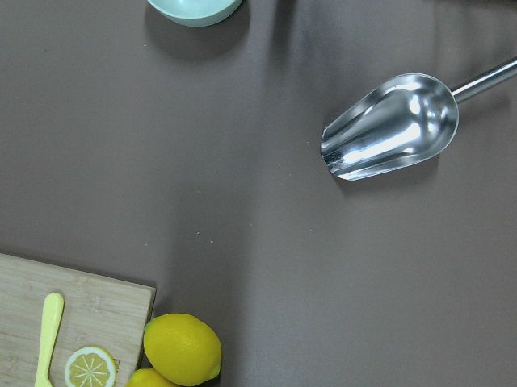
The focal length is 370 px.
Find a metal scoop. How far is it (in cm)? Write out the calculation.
Position in the image: (402, 124)
Edge pixels: (408, 73), (435, 154)
Size in pixels = sqrt((435 - 408)**2 + (154 - 73)**2) = 85 px
True size ~ 9.3 cm
Depth = focal length * true size / size in pixels = 370 * 9.3 / 85 = 40.5 cm
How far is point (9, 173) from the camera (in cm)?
46.5
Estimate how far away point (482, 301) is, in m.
0.419
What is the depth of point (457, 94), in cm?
39.8
